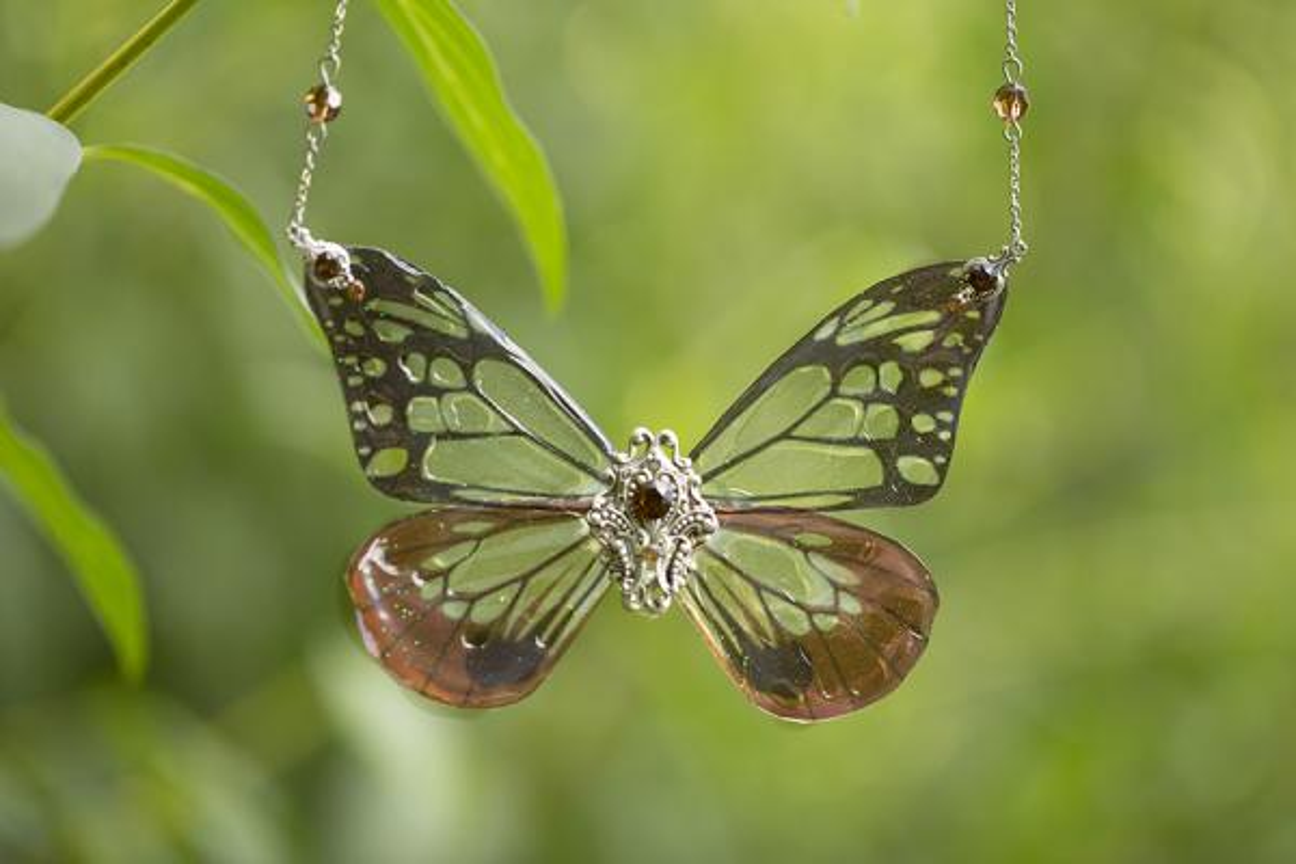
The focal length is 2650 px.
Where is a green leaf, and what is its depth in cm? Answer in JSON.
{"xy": [223, 208], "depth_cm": 32.8}
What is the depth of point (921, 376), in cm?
32.7
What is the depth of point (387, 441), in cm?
32.1
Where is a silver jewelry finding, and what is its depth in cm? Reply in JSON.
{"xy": [651, 521], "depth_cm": 32.2}
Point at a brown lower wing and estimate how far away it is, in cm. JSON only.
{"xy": [476, 599], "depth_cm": 32.4}
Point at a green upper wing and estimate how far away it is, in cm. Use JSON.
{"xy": [856, 402], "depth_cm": 32.8}
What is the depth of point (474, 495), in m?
0.32
